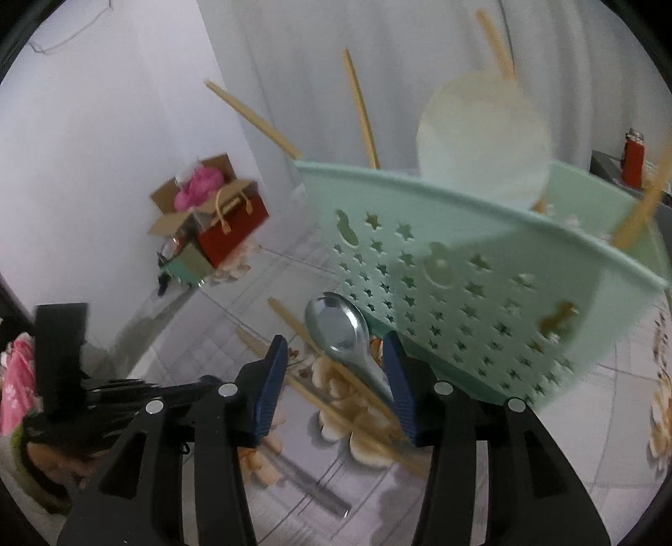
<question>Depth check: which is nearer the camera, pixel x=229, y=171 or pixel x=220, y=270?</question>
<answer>Pixel x=220, y=270</answer>
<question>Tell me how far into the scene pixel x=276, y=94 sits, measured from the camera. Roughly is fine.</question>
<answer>81 cm</answer>
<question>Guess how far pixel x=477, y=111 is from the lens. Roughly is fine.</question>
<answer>8 cm</answer>
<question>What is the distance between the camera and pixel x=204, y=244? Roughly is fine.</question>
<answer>103 cm</answer>
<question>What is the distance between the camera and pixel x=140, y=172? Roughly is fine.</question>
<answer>99 cm</answer>
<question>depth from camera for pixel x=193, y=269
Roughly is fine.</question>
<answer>107 cm</answer>
